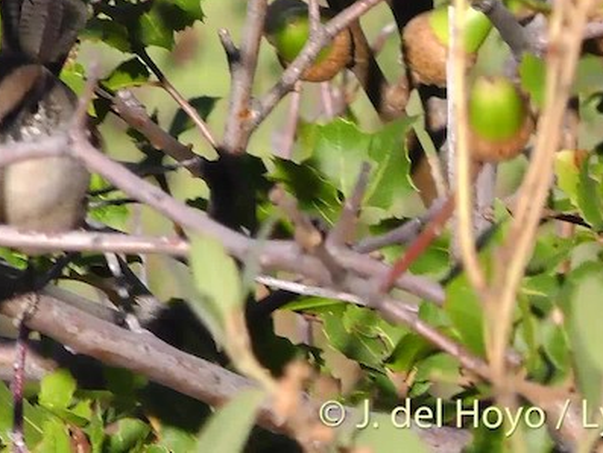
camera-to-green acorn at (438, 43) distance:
60.7 cm
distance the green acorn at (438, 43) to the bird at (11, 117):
14.3 cm
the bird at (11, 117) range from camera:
65.4 cm
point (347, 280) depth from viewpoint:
42.4 cm
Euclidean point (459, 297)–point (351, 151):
11.8 cm
